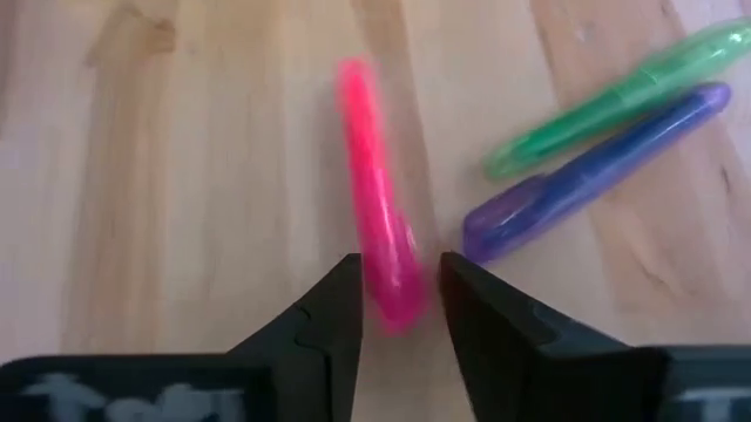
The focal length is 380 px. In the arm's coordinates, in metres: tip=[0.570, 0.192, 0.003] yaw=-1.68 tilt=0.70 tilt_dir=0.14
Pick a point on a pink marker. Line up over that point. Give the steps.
Pink marker: at (392, 269)
Going straight down, the gripper lands at: (409, 273)
Offset right in the picture ≈ -0.004 m
Offset up in the picture ≈ 0.001 m
Picture right, in the arm's axes = (cos(yaw), sin(yaw)) = (cos(-1.68), sin(-1.68)) = (-0.109, -0.994)
Picture up, in the arm's axes = (-sin(yaw), cos(yaw)) = (0.994, -0.109)
Move = offset right × picture right + offset up × picture up = -0.004 × (-0.109, -0.994) + 0.001 × (0.994, -0.109) = (0.001, 0.004) m
Target = tip + move = (0.570, 0.192) + (0.001, 0.004) = (0.571, 0.196) m
Distance to move = √(0.001² + 0.004²) = 0.004 m
Lined up before the move (within 0.02 m)? 0.004 < 0.02, so yes
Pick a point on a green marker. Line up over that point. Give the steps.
Green marker: at (676, 68)
Going straight down, the gripper lands at: (409, 273)
Offset right in the picture ≈ 0.081 m
Offset up in the picture ≈ 0.059 m
Picture right, in the arm's axes = (cos(yaw), sin(yaw)) = (cos(-1.68), sin(-1.68)) = (-0.109, -0.994)
Picture up, in the arm's axes = (-sin(yaw), cos(yaw)) = (0.994, -0.109)
Move = offset right × picture right + offset up × picture up = 0.081 × (-0.109, -0.994) + 0.059 × (0.994, -0.109) = (0.050, -0.087) m
Target = tip + move = (0.570, 0.192) + (0.050, -0.087) = (0.620, 0.105) m
Distance to move = √(0.050² + (-0.087)²) = 0.100 m
Lined up before the move (within 0.02 m)? 0.100 ≥ 0.02, so no
